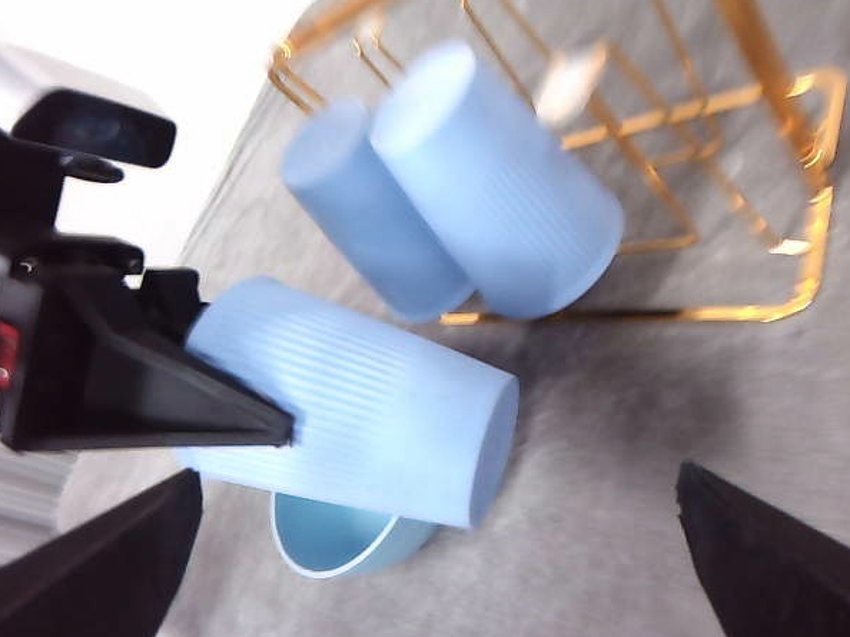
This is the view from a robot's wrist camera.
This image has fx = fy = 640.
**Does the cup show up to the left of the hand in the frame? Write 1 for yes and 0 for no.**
1

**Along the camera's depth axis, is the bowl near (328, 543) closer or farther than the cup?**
farther

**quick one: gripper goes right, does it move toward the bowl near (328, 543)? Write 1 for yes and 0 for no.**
0

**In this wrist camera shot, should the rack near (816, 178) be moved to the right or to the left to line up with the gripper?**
left

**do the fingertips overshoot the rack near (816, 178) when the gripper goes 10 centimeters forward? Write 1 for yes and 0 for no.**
0

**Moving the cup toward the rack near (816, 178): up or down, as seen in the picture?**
up

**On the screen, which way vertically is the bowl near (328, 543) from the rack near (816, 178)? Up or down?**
down

